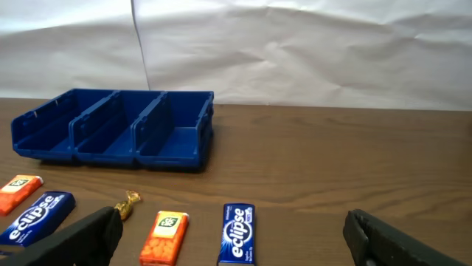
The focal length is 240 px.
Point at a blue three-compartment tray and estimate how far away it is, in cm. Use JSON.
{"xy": [102, 126], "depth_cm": 43.1}
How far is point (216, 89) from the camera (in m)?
0.612
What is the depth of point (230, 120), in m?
0.551
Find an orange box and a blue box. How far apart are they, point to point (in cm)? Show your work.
Orange box: at (159, 252), depth ~ 25.2 cm
Blue box: at (237, 255), depth ~ 24.1 cm
Difference across the image ~ 8.1 cm
Depth difference = 25.2 - 24.1 = 1.1 cm
Distance = sqrt(difference across the image**2 + depth difference**2) = sqrt(8.1**2 + 1.1**2) = 8.2 cm
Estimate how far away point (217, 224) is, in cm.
30.1
